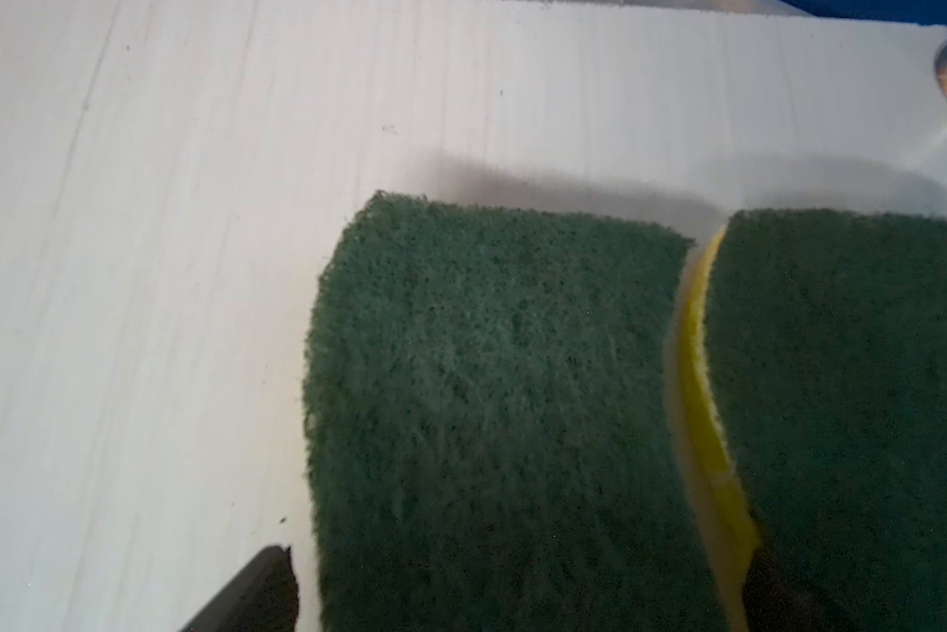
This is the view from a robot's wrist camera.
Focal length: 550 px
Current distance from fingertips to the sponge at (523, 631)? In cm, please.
1.0 centimetres
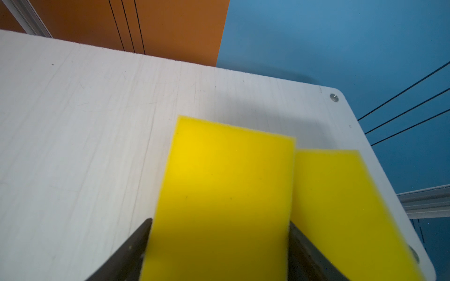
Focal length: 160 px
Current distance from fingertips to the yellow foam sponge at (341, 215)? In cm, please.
7.6 centimetres
